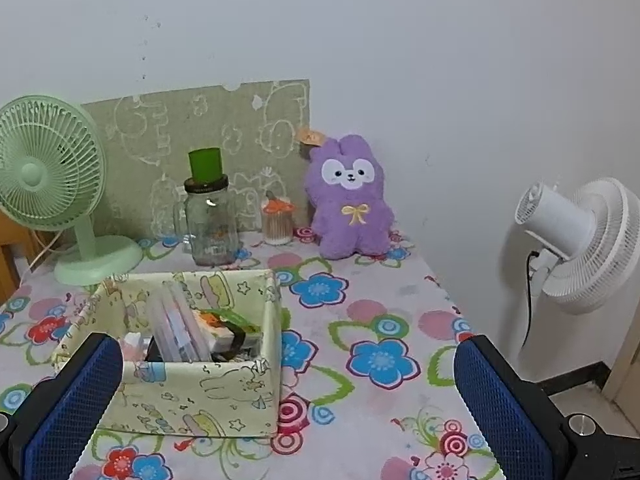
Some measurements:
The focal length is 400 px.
Pretend the robot grabs the purple plush toy and brings it to the green lid. Does the gripper carry it left or right in the frame? left
Which way, closer to the camera or farther from it, must the purple plush toy be carried to arrive at the box seen at (165, 398)? closer
Hey, quick question: would the purple plush toy be narrow enough for the gripper if the fingers open to 2 inches? no
Seen from the wrist camera, is moving the white fan toward the purple plush toy a move to the right or to the left? left
Toward the purple plush toy: must the box seen at (165, 398) shift left or right in the frame? right
